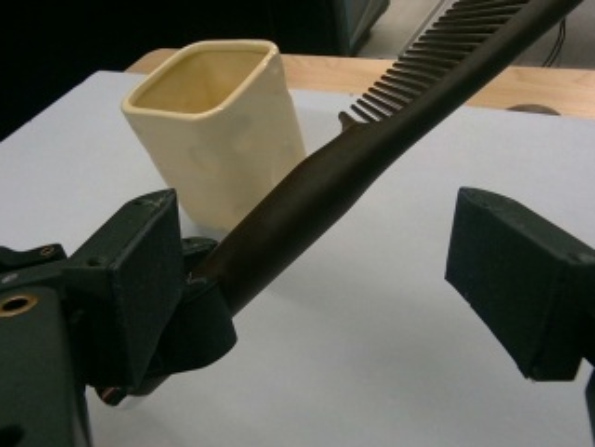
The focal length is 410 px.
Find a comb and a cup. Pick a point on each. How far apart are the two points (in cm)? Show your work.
Comb: pixel (393, 114), depth ≈ 9.6 cm
Cup: pixel (211, 114), depth ≈ 21.1 cm
Gap across the image ≈ 7.2 cm
Depth gap = 21.1 - 9.6 = 11.5 cm
Total distance = sqrt(gap across the image^2 + depth gap^2) = sqrt(7.2^2 + 11.5^2) = 13.6 cm
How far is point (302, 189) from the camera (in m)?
0.10
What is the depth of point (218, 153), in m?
0.23
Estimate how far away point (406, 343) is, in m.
0.22
